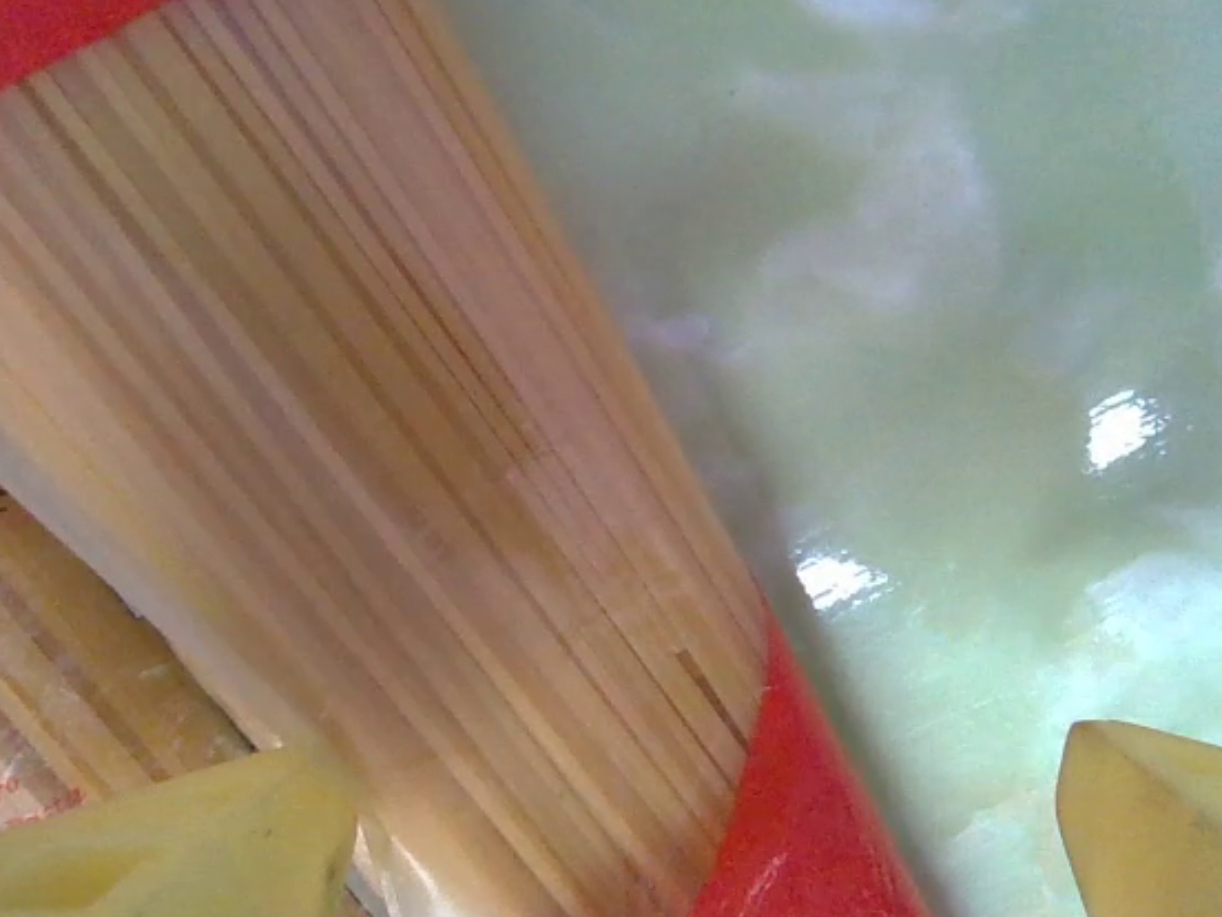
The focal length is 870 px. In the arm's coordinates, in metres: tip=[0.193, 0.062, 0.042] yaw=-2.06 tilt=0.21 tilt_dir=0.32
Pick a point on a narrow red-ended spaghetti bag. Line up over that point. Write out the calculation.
Narrow red-ended spaghetti bag: at (306, 373)
Spot straight below the gripper: (716, 713)
Error right in the image ≈ -0.040 m
Error up in the image ≈ 0.043 m
Image right, in the arm's axes = (cos(yaw), sin(yaw)) = (cos(-2.06), sin(-2.06)) = (-0.470, -0.883)
Image up, in the arm's axes = (-sin(yaw), cos(yaw)) = (0.883, -0.470)
Move = error right · image right + error up · image up = -0.040 · (-0.470, -0.883) + 0.043 · (0.883, -0.470) = (0.057, 0.015) m
Goal = tip + move = (0.193, 0.062) + (0.057, 0.015) = (0.250, 0.077) m
Distance to move = √(0.057² + 0.015²) = 0.059 m
Already lined up (within 0.02 m)? 0.059 ≥ 0.02, so no
